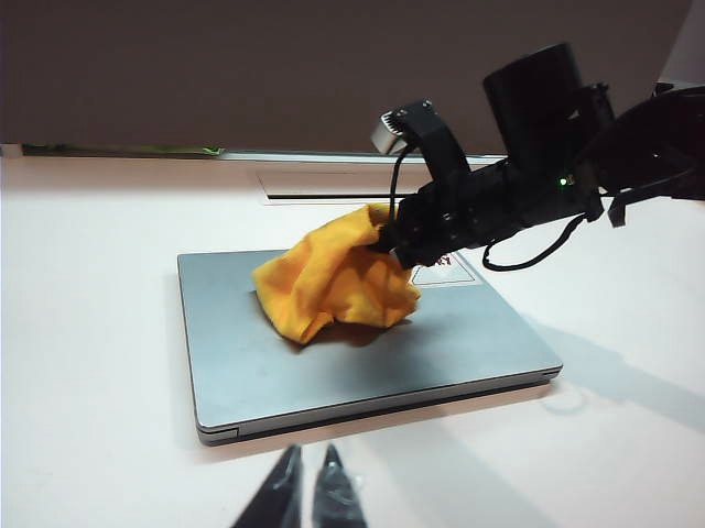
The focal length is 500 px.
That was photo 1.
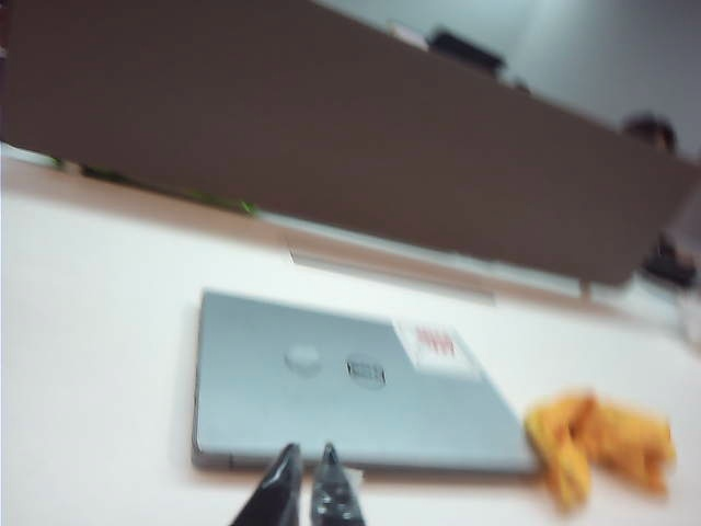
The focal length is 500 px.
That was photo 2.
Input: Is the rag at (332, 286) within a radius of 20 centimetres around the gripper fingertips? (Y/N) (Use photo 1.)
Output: N.
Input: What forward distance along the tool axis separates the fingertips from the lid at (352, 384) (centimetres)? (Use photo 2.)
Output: 29.0
